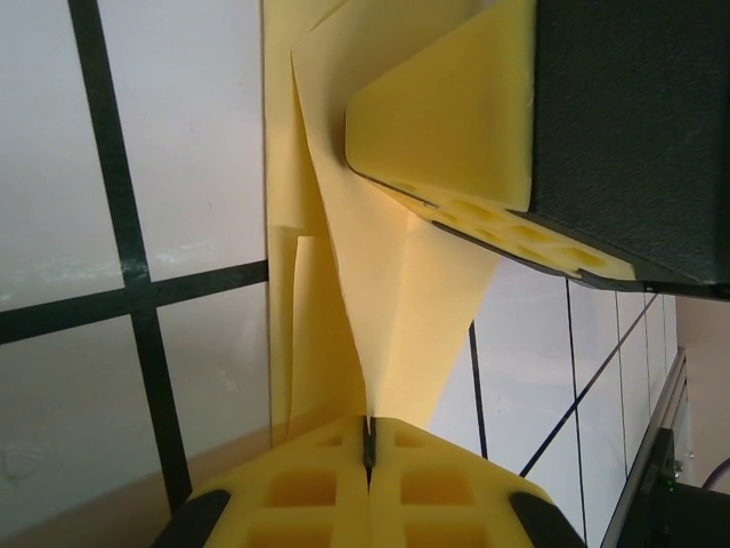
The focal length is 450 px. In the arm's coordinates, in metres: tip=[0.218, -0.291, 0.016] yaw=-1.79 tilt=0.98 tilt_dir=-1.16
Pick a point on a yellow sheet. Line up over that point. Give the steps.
Yellow sheet: pixel (414, 282)
Spot straight below the gripper: (338, 433)
Gap right in the image ≈ 0.027 m
Gap up in the image ≈ 0.034 m
Image right, in the arm's axes = (cos(yaw), sin(yaw)) = (cos(-1.79), sin(-1.79)) = (-0.217, -0.976)
Image up, in the arm's axes = (-sin(yaw), cos(yaw)) = (0.976, -0.217)
Move = gap right × image right + gap up × image up = 0.027 × (-0.217, -0.976) + 0.034 × (0.976, -0.217) = (0.027, -0.034) m
New position = tip + move = (0.218, -0.291) + (0.027, -0.034) = (0.245, -0.325) m
Length of the move = √(0.027² + (-0.034)²) = 0.043 m
Lined up before the move (within 0.02 m)? 0.043 ≥ 0.02, so no
